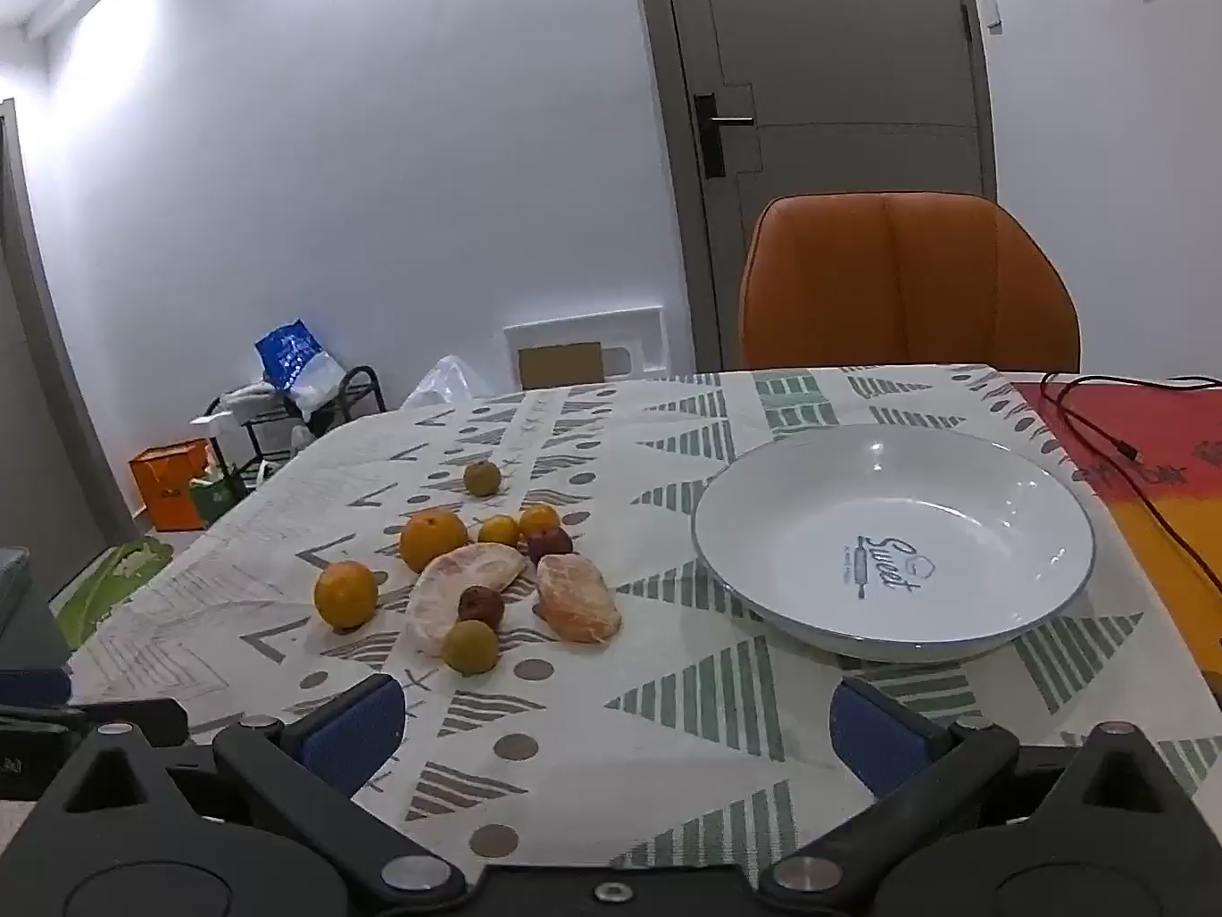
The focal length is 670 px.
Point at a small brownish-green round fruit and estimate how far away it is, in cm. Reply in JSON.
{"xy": [472, 647], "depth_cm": 30.5}
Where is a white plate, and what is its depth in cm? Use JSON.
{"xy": [879, 542], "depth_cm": 34.0}
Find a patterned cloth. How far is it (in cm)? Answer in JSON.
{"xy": [671, 744], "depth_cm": 25.5}
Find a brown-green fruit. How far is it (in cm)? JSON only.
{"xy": [483, 603], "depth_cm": 32.9}
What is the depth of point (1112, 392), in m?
0.490
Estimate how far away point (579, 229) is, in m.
1.682
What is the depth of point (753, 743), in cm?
24.8
